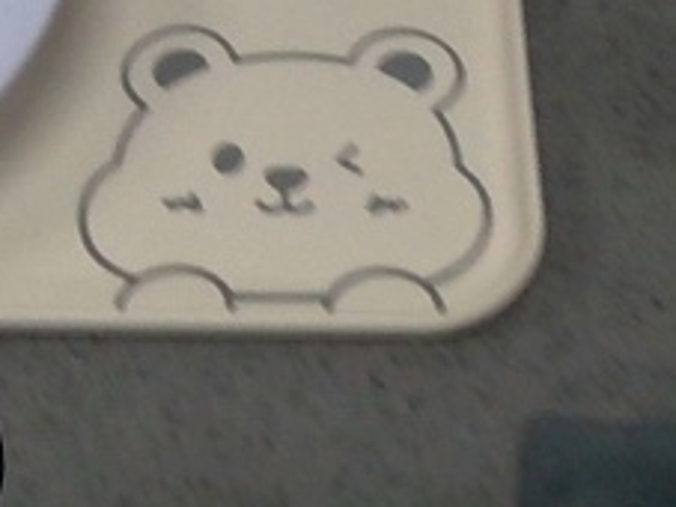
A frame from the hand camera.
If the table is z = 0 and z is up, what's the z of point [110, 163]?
approx. 0.0 inches
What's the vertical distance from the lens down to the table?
approx. 10.9 inches
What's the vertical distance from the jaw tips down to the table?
approx. 7.2 inches
